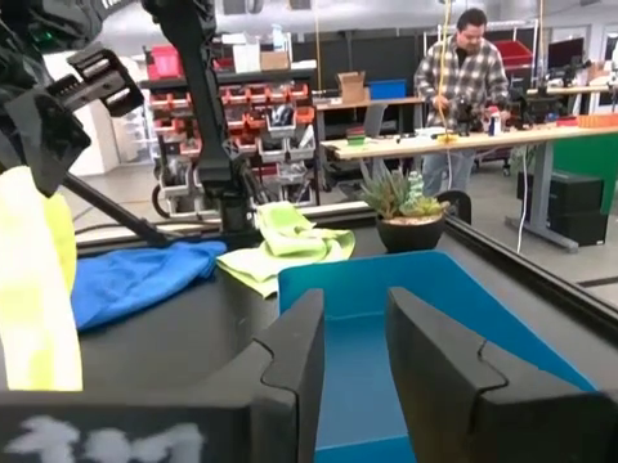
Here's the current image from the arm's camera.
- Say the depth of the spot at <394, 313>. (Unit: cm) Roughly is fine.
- About 9 cm.
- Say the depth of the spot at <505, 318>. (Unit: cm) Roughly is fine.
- About 33 cm.
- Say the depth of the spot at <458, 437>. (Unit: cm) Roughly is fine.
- About 6 cm.
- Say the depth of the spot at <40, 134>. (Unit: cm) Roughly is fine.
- About 30 cm.
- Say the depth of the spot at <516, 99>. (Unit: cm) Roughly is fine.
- About 241 cm.
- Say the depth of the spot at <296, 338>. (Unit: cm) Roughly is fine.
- About 8 cm.
